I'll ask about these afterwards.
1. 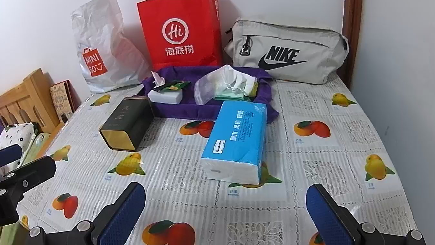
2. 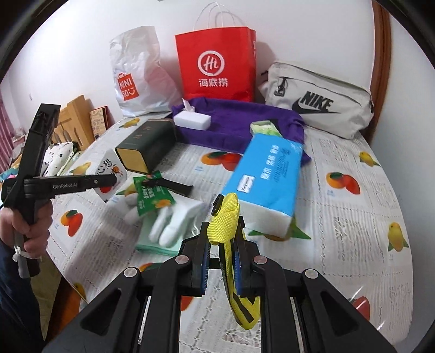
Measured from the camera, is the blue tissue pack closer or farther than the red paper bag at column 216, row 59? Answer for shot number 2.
closer
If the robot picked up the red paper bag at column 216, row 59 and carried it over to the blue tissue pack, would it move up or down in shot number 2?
down
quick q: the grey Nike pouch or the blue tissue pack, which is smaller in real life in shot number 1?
blue tissue pack
